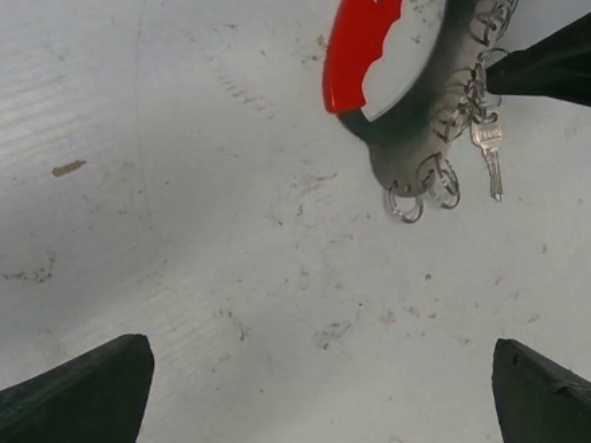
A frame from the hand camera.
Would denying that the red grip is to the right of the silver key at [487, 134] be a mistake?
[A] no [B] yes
[A] no
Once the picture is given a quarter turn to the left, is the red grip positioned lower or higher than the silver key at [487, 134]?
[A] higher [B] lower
[B] lower
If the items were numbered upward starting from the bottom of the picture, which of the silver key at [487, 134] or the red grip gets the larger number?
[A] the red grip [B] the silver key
[A] the red grip
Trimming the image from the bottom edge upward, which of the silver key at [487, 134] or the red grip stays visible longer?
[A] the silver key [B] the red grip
[B] the red grip
